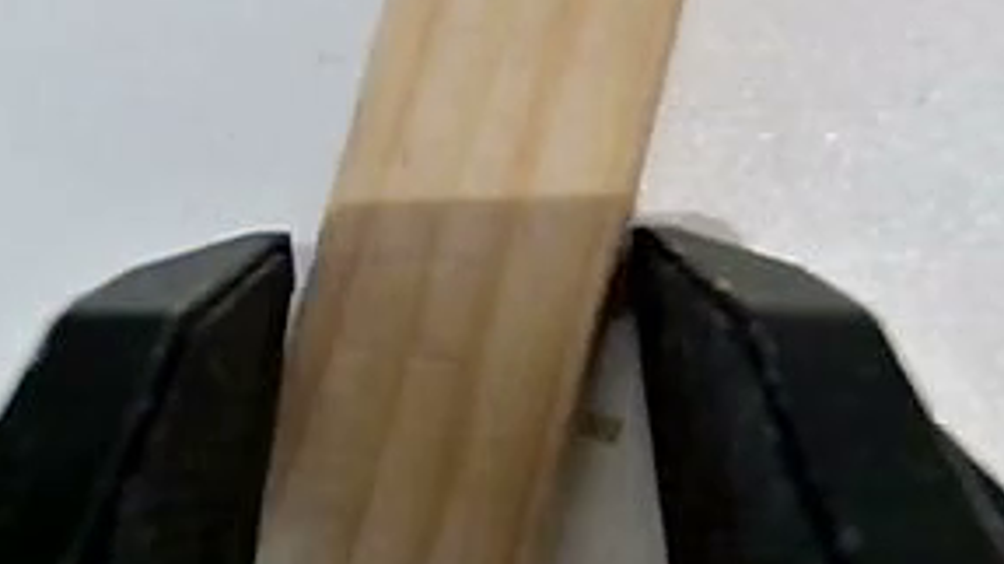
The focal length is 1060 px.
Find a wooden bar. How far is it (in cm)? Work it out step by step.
Location: (470, 239)
Edges: (306, 296), (585, 363)
Span in the image = √((585 - 306)² + (363 - 296)²) = 287 px
Physical span ≈ 2.5 cm
Depth = focal length · physical span / span in the image = 1060 · 2.5 / 287 = 9.2 cm
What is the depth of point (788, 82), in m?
0.10
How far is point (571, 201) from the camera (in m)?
0.09
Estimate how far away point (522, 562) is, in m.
0.09
